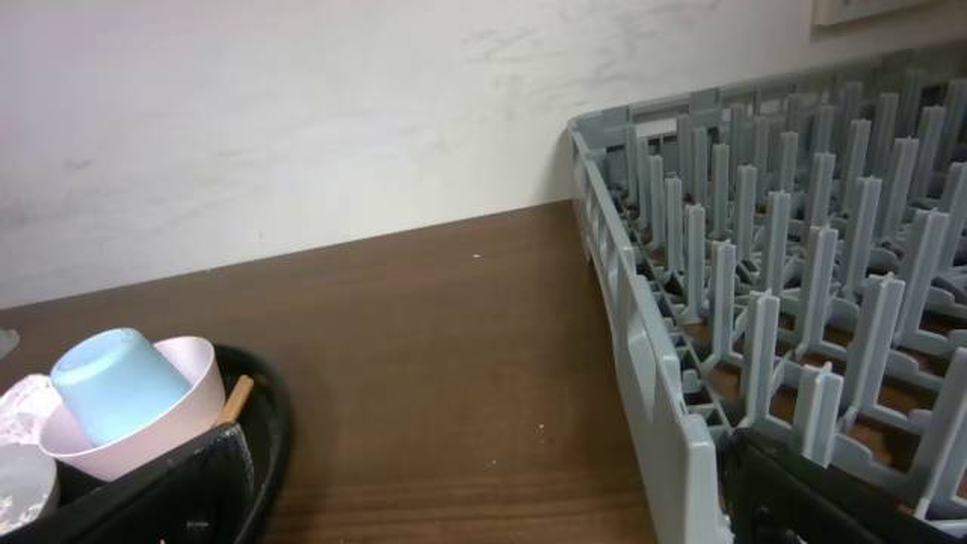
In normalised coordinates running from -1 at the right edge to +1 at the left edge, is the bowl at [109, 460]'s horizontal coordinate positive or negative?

Positive.

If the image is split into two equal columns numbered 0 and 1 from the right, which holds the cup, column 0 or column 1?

Column 1.

